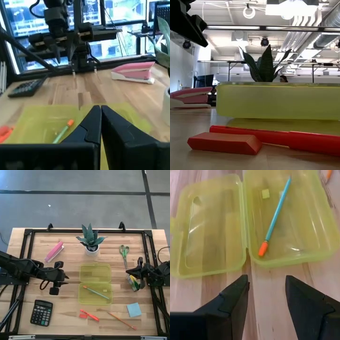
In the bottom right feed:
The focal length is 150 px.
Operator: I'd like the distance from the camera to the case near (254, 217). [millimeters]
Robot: about 312 millimeters
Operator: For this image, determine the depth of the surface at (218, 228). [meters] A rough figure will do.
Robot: about 0.31 meters
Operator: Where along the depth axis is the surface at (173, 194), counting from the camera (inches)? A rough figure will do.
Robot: about 14 inches
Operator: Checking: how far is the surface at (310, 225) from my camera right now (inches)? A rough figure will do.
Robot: about 11 inches
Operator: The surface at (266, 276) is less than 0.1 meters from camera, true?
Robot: no
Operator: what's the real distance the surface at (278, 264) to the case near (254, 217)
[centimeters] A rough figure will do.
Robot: about 12 centimeters
